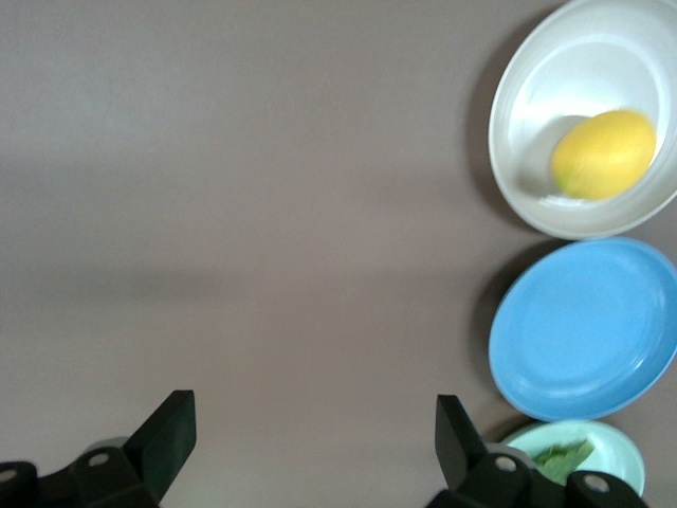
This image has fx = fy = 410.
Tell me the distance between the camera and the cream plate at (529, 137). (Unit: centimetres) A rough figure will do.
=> 36 centimeters.
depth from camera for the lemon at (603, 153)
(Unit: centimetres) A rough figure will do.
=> 31 centimeters.
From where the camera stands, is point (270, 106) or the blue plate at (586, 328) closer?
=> Point (270, 106).
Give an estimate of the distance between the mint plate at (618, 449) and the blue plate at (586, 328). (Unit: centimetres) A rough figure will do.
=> 16 centimeters.
